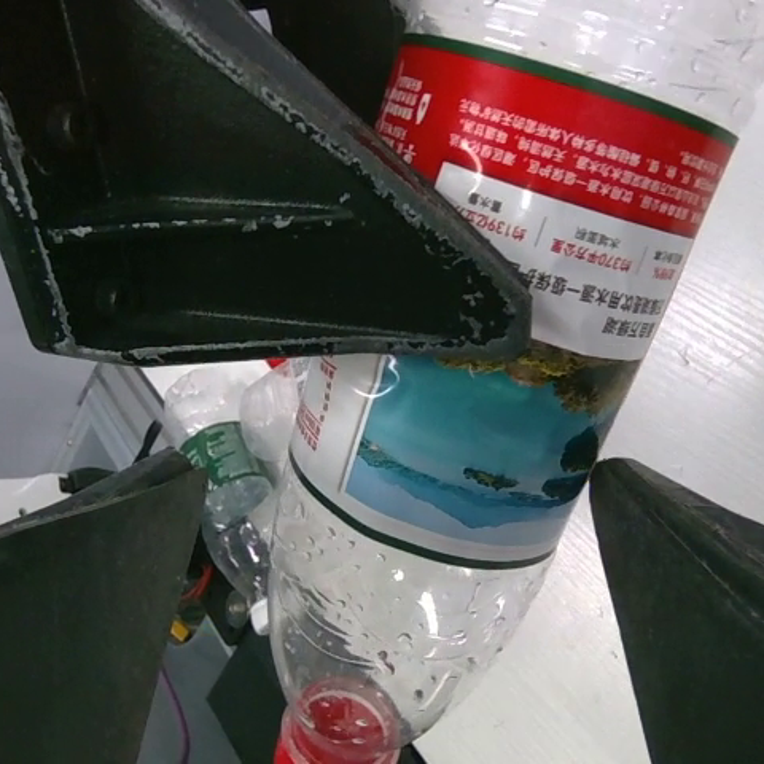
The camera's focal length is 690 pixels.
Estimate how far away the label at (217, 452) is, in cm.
57.3
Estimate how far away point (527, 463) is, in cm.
12.3
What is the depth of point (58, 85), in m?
0.10
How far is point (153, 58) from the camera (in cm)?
10.2
